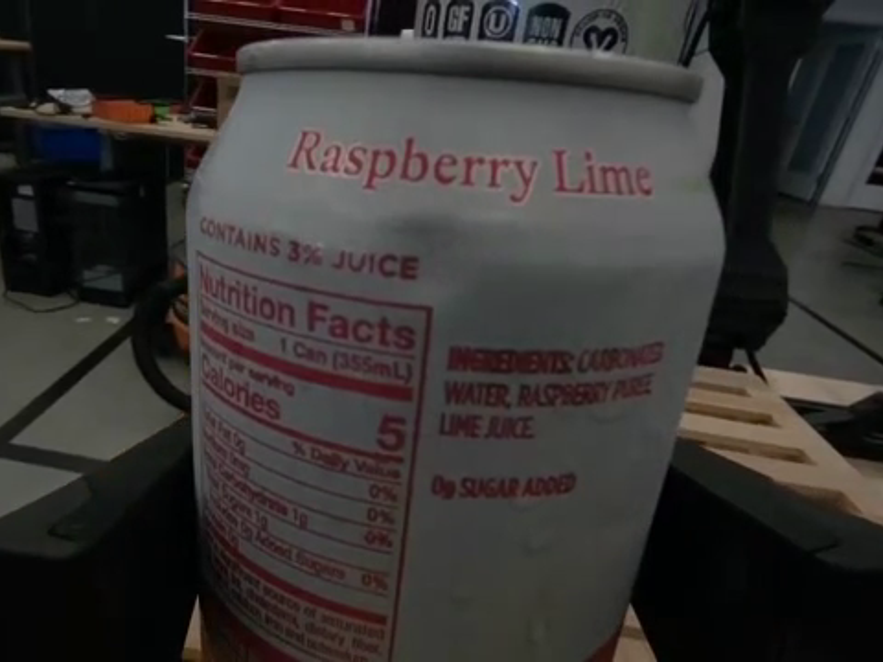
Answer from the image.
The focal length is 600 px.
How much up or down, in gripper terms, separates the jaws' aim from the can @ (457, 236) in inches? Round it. Up by 2 inches.
